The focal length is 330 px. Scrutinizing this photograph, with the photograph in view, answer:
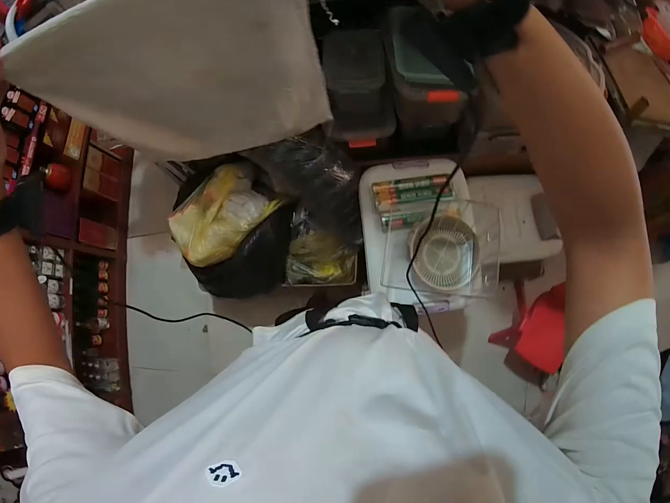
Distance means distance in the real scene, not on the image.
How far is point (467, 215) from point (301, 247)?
0.577m

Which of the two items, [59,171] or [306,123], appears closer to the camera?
[306,123]

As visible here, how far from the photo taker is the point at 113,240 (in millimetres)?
1698

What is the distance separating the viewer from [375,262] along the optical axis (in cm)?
98.0

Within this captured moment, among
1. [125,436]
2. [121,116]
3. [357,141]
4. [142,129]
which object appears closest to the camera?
[125,436]

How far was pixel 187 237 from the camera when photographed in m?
1.034

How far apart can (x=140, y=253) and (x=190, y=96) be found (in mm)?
1648

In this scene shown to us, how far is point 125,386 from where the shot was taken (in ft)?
5.247

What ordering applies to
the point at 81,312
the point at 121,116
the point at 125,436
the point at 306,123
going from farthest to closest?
the point at 81,312
the point at 306,123
the point at 121,116
the point at 125,436

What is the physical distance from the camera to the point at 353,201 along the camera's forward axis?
1.052m

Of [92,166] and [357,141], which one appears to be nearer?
[357,141]

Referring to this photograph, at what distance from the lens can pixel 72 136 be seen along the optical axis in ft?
4.268

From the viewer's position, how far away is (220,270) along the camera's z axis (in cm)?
111.3

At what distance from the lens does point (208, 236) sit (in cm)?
101.5

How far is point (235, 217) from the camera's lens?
1.019 meters

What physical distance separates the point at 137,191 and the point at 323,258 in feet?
4.634

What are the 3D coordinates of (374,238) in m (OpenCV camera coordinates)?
(0.121, -0.039, 0.989)

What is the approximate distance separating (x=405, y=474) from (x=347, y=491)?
39mm

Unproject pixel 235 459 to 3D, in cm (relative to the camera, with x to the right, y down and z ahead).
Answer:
(-6.6, 15.6, 19.9)

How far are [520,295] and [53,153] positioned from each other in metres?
2.453

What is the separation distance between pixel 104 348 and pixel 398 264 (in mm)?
1760

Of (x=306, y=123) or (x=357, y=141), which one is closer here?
(x=306, y=123)

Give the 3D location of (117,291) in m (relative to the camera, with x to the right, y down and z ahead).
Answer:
(-1.285, 0.254, 1.624)
